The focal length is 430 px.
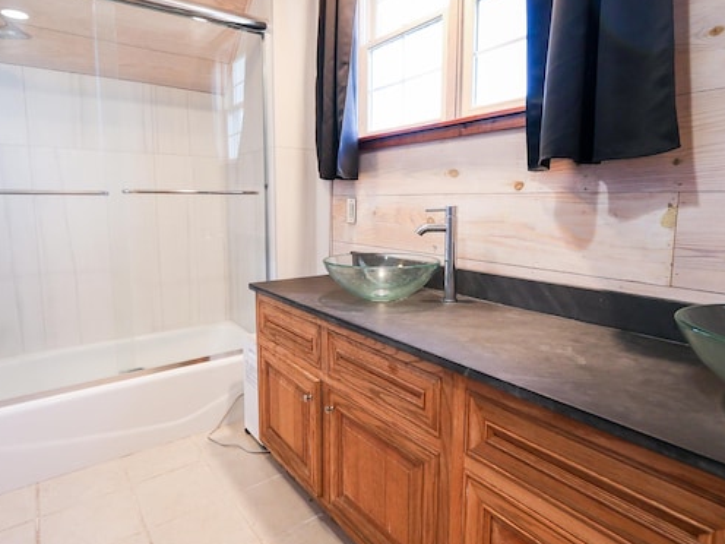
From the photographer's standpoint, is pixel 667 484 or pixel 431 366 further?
pixel 431 366

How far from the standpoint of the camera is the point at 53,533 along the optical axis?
4.82ft

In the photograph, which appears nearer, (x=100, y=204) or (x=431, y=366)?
(x=431, y=366)

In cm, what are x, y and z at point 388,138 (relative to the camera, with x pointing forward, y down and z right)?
(175, -55, 11)

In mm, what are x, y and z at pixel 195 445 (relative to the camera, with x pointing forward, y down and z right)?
(1986, 786, -762)

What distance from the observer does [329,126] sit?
6.13ft

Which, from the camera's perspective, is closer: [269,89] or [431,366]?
[431,366]

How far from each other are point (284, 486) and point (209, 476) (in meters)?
0.32

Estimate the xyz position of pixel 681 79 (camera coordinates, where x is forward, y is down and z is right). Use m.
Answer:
(0.95, -0.43, 0.72)

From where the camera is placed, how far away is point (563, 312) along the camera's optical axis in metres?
1.21

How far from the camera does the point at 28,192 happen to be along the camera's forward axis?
7.34ft

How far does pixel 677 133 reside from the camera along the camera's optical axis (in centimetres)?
92

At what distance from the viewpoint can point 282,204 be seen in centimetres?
217

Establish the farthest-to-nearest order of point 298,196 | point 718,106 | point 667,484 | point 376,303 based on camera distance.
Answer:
point 298,196 > point 376,303 > point 718,106 > point 667,484

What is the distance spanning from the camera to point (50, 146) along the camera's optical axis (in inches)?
90.4

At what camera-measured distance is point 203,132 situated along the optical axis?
2648 millimetres

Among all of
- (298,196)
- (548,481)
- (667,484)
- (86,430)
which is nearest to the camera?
(667,484)

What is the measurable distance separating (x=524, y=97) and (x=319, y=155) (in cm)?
97

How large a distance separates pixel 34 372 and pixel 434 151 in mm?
2276

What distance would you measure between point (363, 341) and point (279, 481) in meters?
0.92

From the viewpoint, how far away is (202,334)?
2.72m

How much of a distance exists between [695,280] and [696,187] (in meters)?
0.21

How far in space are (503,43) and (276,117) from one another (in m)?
1.13
